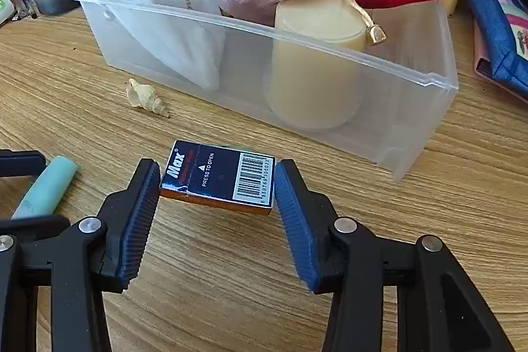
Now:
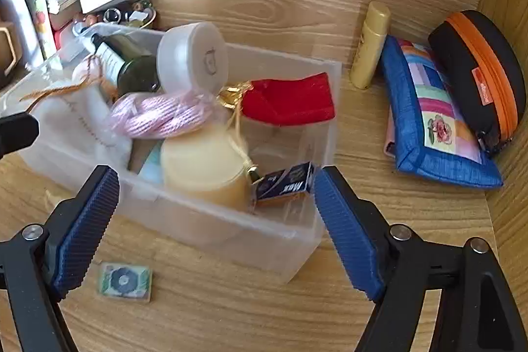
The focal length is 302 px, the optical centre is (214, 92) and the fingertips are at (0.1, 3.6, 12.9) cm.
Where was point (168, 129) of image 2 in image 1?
out of view
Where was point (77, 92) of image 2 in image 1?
out of view
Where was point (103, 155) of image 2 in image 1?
[199, 38]
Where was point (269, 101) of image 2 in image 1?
out of view
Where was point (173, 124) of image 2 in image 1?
out of view
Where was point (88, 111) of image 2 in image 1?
out of view
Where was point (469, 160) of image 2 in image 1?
out of view
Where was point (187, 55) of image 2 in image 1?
out of view
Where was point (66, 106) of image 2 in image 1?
out of view
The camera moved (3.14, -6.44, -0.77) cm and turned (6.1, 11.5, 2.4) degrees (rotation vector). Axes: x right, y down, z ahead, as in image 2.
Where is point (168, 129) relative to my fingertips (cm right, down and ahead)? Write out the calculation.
Match in image 1: out of view, so can't triangulate
Depth by eye: about 18.1 cm
Right of the camera = (x - centre x) * depth / focal length = (168 - 214) * 18.1 / 302 = -2.8 cm
Down from the camera = (y - centre y) * depth / focal length = (129 - 92) * 18.1 / 302 = 2.2 cm
Offset = (right, down, depth) - fingertips = (-2.8, 2.2, 18.1) - (0.1, 3.6, 12.9) = (-2.9, -1.4, 5.2) cm
Between the fingers? no
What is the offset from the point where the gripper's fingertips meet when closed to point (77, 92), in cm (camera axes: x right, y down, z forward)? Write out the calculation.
Match in image 1: out of view, so can't triangulate
Depth by eye: about 22.0 cm
Right of the camera: about -10.7 cm
Down from the camera: about -0.1 cm
Offset = (right, down, depth) - fingertips = (-10.7, -0.1, 22.0) - (0.1, 3.6, 12.9) = (-10.8, -3.7, 9.1) cm
Between the fingers? no
